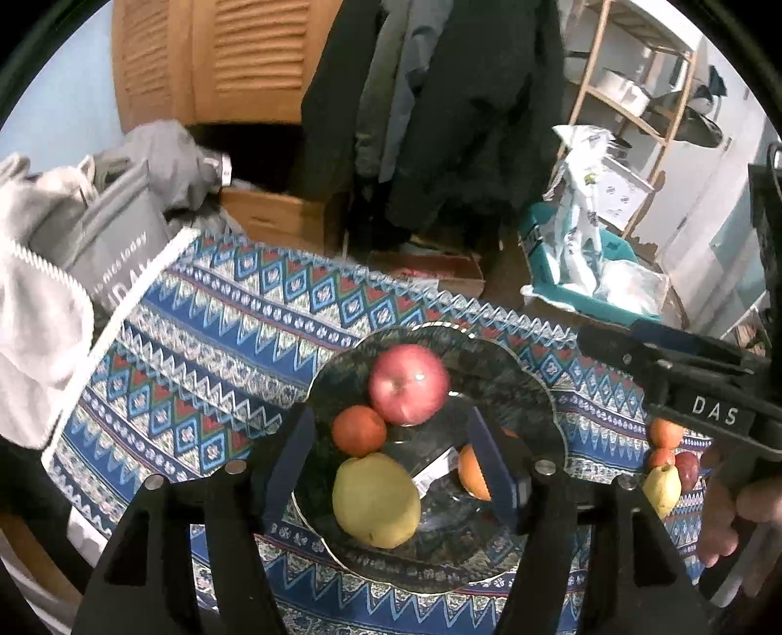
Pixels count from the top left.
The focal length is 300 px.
- After a vertical flip (top swapped with bottom), which half of the image would the part of the teal bin at (541, 212) be in, left or right?
- Right
- If a spotlight crossed the photo starting at the left edge, would it light the teal bin at (541, 212) after or before lighting the centre?
- After
